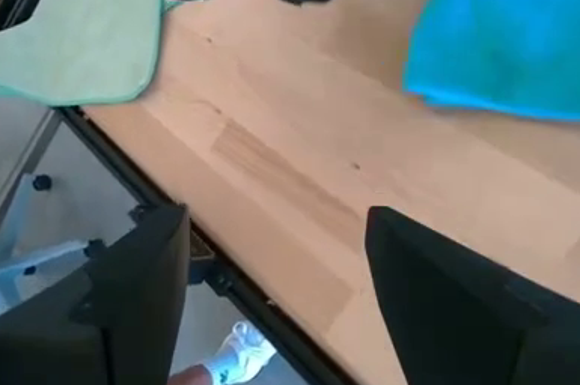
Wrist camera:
Input: Horizontally in the frame, is the teal towel seen at x=529, y=50 to the right or left of the hand?
Output: right
Input: Does 14 inches of forward motion overshoot the teal towel seen at x=529, y=50, in terms of where the gripper's fingertips end up? Write 1 for yes and 0 for no.
Output: 1
